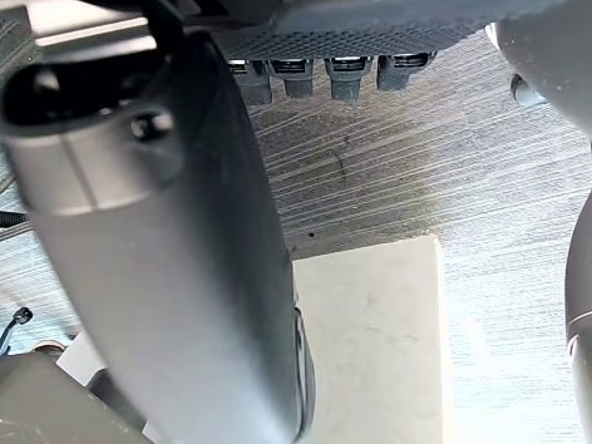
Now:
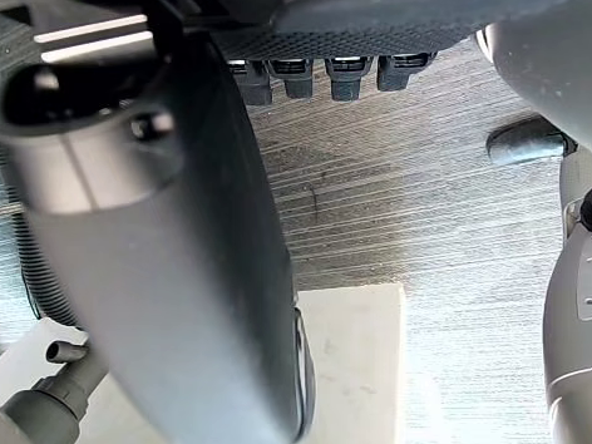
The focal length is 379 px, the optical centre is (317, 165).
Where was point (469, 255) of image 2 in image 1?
[502, 200]
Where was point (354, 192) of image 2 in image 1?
[379, 152]
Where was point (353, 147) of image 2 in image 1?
[372, 108]
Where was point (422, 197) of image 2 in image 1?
[448, 149]
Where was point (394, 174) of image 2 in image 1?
[418, 130]
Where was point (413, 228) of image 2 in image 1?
[442, 181]
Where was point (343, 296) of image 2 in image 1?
[379, 252]
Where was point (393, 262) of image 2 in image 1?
[425, 216]
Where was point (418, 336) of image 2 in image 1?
[457, 283]
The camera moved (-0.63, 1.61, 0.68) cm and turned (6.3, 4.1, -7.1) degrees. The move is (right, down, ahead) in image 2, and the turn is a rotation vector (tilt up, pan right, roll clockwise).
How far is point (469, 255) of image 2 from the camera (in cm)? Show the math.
Same point in image 1: (502, 200)
Lens distortion: small
Corrected for the turn = (502, 200) rotated by (-6.3, -4.1, 7.1) degrees = (465, 262)
Parallax in y = 262 - 255 = 7 px, too small to triangulate
Estimated depth: about 78.3 cm
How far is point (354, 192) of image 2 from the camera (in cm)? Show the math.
Same point in image 1: (379, 152)
Lens distortion: small
Corrected for the turn = (379, 152) rotated by (-6.3, -4.1, 7.1) degrees = (350, 200)
Parallax in y = 200 - 192 = 8 px, too small to triangulate
Estimated depth: about 77.8 cm
